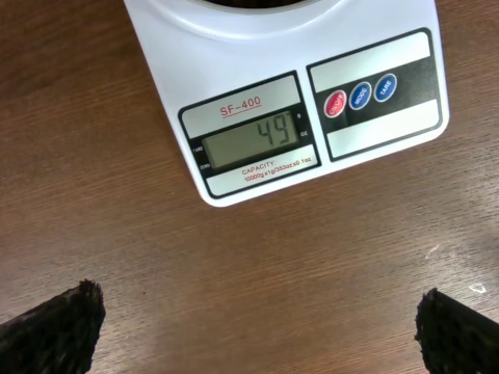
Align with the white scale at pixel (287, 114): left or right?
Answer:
right
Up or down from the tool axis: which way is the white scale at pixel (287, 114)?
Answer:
up
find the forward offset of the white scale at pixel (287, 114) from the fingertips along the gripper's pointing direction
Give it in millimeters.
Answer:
115
